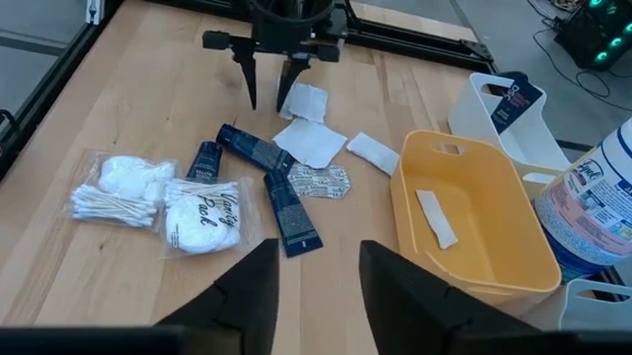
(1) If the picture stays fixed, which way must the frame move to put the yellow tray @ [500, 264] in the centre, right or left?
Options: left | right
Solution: right
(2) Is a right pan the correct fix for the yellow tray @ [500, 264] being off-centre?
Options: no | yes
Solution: yes
